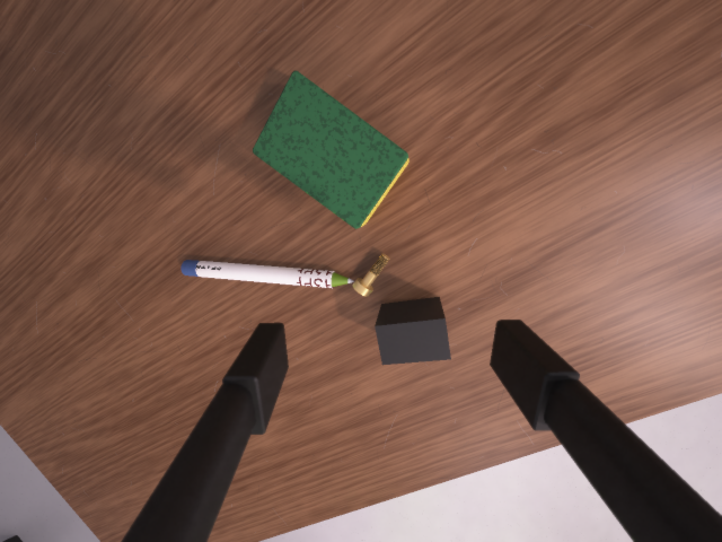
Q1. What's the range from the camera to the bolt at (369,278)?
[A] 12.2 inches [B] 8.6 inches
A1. B

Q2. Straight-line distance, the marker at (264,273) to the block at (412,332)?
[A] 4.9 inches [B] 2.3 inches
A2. A

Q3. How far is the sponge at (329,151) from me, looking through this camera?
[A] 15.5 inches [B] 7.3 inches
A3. B

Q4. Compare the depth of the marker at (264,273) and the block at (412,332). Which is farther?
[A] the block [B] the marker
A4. B

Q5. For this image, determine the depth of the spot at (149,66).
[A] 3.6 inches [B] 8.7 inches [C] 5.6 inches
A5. B

